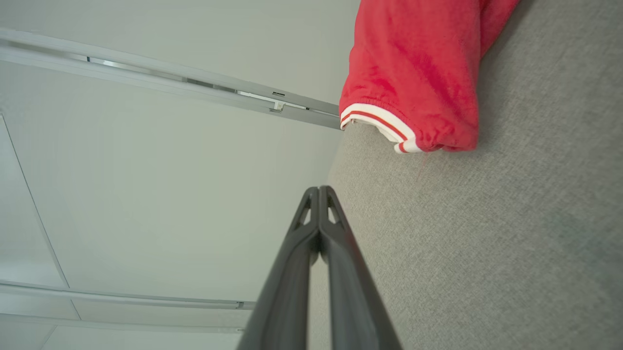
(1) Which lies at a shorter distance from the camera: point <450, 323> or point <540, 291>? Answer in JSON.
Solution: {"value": "point <540, 291>"}
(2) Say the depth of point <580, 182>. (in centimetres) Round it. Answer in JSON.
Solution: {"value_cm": 10}
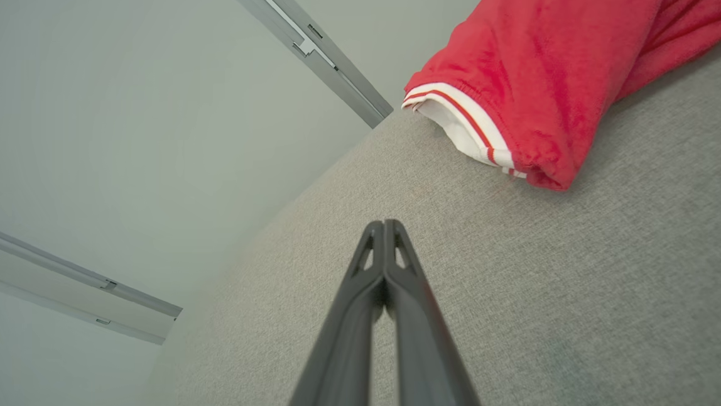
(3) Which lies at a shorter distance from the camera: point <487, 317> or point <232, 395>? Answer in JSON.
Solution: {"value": "point <487, 317>"}
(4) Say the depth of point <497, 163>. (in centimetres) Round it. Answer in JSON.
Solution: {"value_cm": 17}
